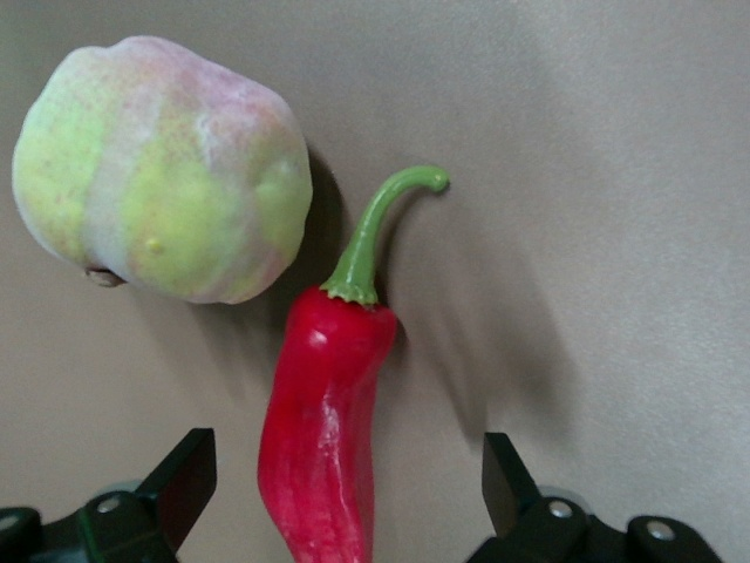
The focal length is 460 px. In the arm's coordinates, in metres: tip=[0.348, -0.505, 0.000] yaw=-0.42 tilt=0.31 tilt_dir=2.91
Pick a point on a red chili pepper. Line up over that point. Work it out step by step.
Red chili pepper: at (324, 439)
Going straight down, the gripper lands at: (350, 458)
Error right in the picture ≈ 0.004 m
Error up in the picture ≈ 0.023 m
Picture right, in the arm's axes = (cos(yaw), sin(yaw)) = (cos(-0.42), sin(-0.42)) = (0.913, -0.408)
Picture up, in the arm's axes = (-sin(yaw), cos(yaw)) = (0.408, 0.913)
Move = error right × picture right + error up × picture up = 0.004 × (0.913, -0.408) + 0.023 × (0.408, 0.913) = (0.013, 0.019) m
New position = tip + move = (0.348, -0.505) + (0.013, 0.019) = (0.361, -0.486) m
Length of the move = √(0.013² + 0.019²) = 0.023 m
Lined up before the move (within 0.02 m)? 0.023 ≥ 0.02, so no
